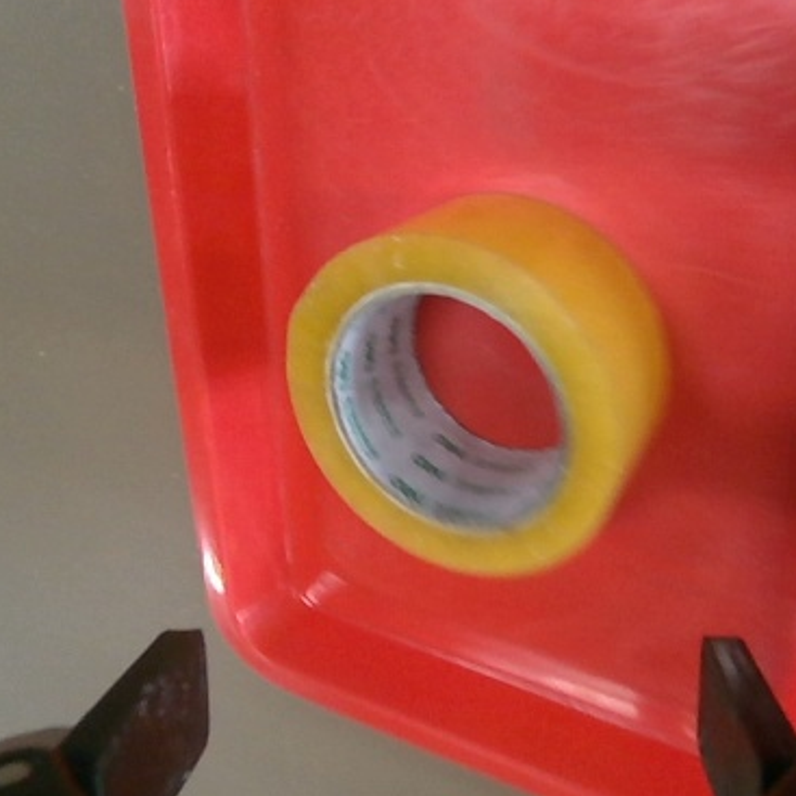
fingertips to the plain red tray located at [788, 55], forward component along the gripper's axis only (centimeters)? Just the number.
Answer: 6.7
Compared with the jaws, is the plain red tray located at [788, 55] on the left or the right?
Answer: right
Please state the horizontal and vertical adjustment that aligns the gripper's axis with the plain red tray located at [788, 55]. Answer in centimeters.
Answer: 8.2 to the right, 12.9 up
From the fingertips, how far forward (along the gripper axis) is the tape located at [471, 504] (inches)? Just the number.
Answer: 4.4
